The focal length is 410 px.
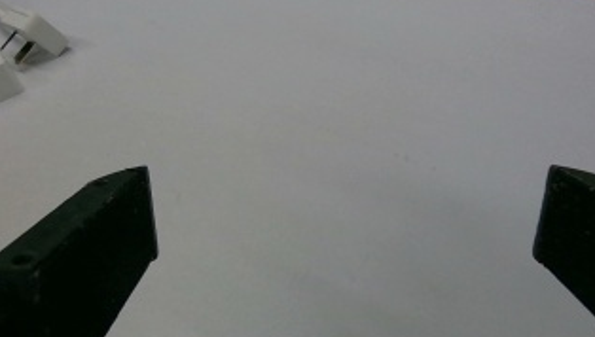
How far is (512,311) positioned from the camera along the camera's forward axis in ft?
0.507

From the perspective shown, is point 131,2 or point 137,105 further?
point 131,2

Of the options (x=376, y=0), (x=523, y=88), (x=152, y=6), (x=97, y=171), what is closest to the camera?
(x=97, y=171)

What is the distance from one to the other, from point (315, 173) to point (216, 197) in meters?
0.051

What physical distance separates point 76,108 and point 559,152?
28.4 centimetres

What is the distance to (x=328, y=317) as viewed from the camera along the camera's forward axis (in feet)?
0.522

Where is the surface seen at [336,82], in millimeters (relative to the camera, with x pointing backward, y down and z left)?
(-264, -56, -25)

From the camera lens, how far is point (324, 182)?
0.206 meters

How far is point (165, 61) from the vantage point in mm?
297

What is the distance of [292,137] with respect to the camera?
0.231m

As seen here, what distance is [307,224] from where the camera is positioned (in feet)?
0.622

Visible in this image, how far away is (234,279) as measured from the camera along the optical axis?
0.569ft

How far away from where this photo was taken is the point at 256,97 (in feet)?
0.850

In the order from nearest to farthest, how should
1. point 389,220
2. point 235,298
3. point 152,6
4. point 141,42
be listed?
point 235,298, point 389,220, point 141,42, point 152,6

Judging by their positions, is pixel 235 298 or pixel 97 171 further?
pixel 97 171

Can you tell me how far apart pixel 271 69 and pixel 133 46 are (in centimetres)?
11.8

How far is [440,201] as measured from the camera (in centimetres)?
19.2

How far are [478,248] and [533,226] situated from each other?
0.029 m

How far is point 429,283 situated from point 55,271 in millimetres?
139

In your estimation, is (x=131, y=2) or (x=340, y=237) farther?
(x=131, y=2)

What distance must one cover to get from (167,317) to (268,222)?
0.188 feet

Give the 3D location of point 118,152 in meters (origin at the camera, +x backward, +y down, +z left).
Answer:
(-0.233, -0.009, 0.101)

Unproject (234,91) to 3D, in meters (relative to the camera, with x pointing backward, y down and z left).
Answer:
(-0.265, -0.050, 0.041)
